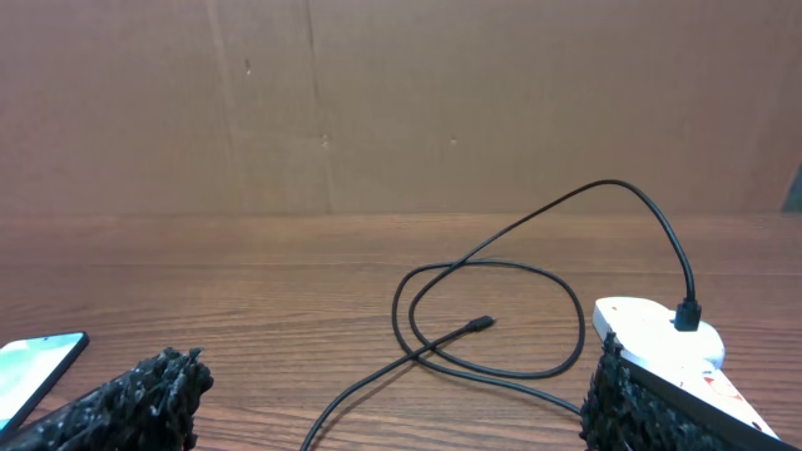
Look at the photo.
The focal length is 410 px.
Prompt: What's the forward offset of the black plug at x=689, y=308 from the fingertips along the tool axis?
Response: 16.0 centimetres.

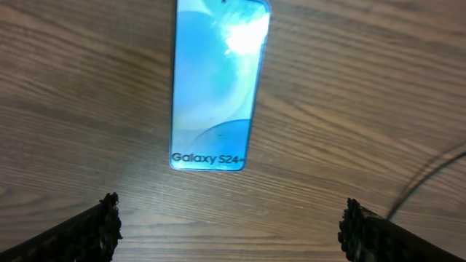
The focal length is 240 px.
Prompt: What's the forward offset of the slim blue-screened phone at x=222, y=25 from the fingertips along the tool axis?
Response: 13.8 centimetres.

